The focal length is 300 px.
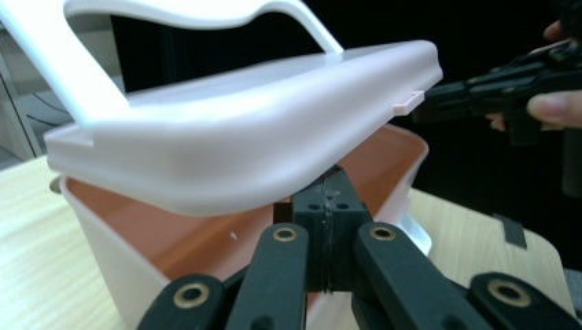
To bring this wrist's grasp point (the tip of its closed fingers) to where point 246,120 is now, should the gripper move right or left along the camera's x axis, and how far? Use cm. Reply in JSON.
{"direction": "left", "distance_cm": 2.1}

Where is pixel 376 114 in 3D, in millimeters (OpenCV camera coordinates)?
(43, -25, 149)

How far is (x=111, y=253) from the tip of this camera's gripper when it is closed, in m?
0.109

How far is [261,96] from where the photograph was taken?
3.19 inches

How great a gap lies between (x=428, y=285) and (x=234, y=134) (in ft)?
0.173

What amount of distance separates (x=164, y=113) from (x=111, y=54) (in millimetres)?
1632

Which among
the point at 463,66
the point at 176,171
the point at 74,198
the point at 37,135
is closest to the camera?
the point at 176,171

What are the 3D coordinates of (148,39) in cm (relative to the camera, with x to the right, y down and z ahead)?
(-58.6, -51.8, 122.1)

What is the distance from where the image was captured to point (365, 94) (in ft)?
0.436

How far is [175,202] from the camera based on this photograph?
0.254 ft

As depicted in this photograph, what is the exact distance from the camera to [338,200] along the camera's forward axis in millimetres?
80

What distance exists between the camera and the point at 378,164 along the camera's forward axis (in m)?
0.275

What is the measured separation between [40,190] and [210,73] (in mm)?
1081

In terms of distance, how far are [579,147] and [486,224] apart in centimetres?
16.5

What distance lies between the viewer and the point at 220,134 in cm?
7.2

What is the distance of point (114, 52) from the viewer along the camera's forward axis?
1402 mm

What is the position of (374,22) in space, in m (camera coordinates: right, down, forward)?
(0.234, -0.401, 0.836)

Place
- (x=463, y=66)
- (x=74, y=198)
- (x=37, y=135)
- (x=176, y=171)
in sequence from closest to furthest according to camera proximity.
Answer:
(x=176, y=171)
(x=74, y=198)
(x=463, y=66)
(x=37, y=135)

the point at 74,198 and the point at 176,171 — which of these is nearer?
the point at 176,171

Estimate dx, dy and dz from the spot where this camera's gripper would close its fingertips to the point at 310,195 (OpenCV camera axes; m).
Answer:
(-0.004, 0.001, -0.030)

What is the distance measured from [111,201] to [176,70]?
3.965 ft

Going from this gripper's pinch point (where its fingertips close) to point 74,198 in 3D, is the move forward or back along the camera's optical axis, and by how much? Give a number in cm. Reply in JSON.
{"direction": "forward", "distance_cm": 3.6}

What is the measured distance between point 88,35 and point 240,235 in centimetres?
145.1

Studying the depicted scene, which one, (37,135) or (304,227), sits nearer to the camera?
(304,227)

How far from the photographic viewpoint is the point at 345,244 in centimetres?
7.6

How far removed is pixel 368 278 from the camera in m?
0.062

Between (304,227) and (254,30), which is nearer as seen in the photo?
(304,227)
